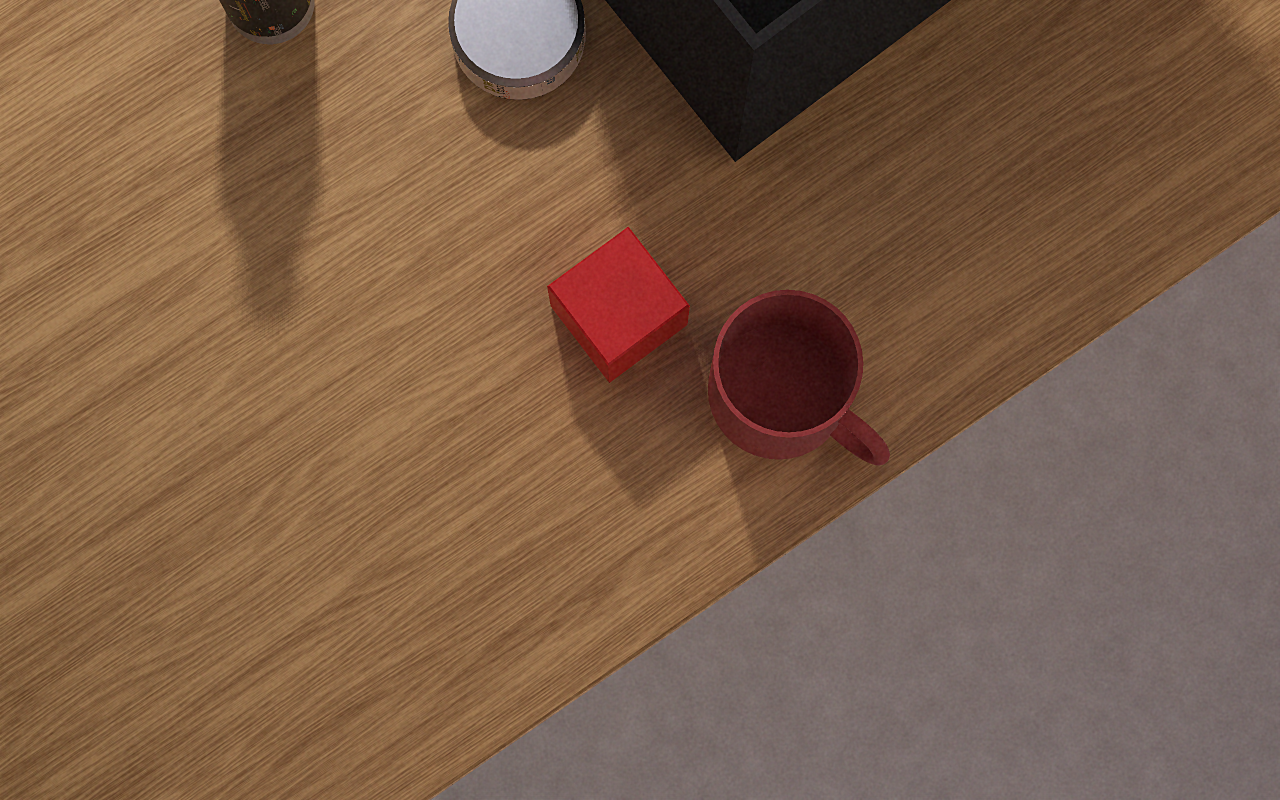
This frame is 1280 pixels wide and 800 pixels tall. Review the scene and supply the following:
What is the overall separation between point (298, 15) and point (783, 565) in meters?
1.06

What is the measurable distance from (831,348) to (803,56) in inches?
7.54

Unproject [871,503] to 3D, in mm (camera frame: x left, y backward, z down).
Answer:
(-242, -2293, 108)

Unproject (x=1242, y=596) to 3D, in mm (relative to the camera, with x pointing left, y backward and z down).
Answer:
(-626, -2279, 204)

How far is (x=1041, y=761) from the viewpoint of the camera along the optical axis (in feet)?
7.38

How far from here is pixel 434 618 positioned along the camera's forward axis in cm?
133.6

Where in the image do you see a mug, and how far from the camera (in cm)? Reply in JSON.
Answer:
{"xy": [790, 379], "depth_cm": 135.7}

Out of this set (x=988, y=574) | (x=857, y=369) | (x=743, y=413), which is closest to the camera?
(x=857, y=369)

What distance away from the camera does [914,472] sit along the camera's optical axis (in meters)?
2.30

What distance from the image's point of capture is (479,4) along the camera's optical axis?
1.36 m

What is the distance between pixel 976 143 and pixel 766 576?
0.96 metres

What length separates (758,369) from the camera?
135.8 cm

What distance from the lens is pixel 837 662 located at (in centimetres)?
226.6

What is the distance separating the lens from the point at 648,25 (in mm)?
1342

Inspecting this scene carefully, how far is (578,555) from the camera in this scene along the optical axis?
1342 mm

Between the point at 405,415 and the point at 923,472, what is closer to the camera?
the point at 405,415

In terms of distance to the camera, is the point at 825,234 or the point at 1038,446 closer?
the point at 825,234

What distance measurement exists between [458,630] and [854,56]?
428 mm
